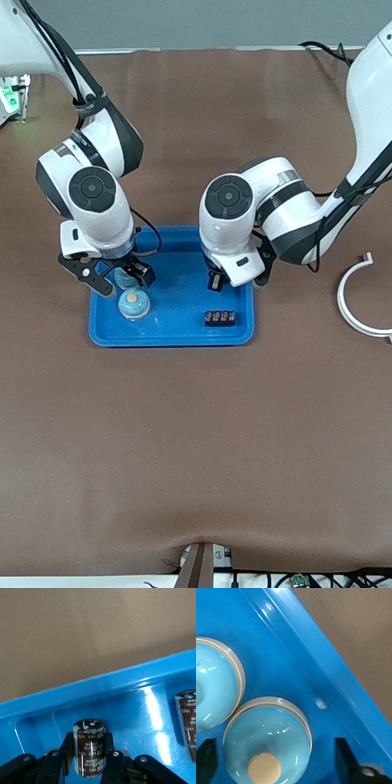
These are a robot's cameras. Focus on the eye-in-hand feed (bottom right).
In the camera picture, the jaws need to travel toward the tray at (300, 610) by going up.
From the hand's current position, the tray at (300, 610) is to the right.
